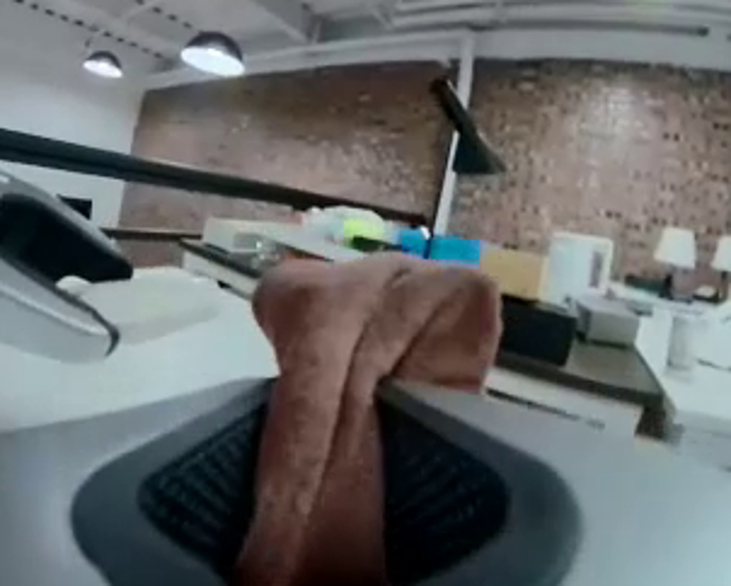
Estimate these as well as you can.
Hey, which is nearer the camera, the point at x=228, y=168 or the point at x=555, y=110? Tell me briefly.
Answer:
Should be the point at x=555, y=110.
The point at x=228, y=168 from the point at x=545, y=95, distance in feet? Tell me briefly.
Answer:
Estimated: 11.8 feet.
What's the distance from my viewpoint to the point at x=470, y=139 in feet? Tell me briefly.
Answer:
It's about 2.5 feet away.
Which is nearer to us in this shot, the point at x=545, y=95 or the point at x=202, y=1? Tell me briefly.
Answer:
Going with the point at x=545, y=95.
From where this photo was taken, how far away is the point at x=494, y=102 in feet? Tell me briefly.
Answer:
8.7 feet.
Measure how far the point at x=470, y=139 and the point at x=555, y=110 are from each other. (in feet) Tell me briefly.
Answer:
Estimated: 7.6 feet.
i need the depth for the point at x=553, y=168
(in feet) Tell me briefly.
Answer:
It's 8.2 feet away.
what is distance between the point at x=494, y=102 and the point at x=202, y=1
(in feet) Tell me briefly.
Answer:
~11.0 feet
